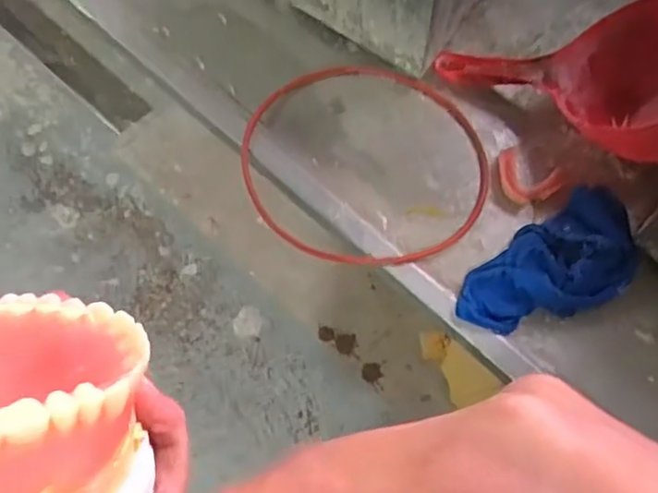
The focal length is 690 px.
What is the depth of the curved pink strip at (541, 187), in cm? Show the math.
Edges: (499, 176), (564, 177)
True span: about 5.9 cm
Span in pixels = sqrt((564 - 499)^2 + (177 - 176)^2) = 65 px
Distance = focal length * true span / span in pixels = 690 * 5.9 / 65 = 62.6 cm
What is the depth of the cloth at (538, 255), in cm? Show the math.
Edges: (463, 320), (623, 205)
True span: about 17.0 cm
Span in pixels = sqrt((623 - 463)^2 + (320 - 205)^2) = 197 px
Distance = focal length * true span / span in pixels = 690 * 17.0 / 197 = 59.5 cm
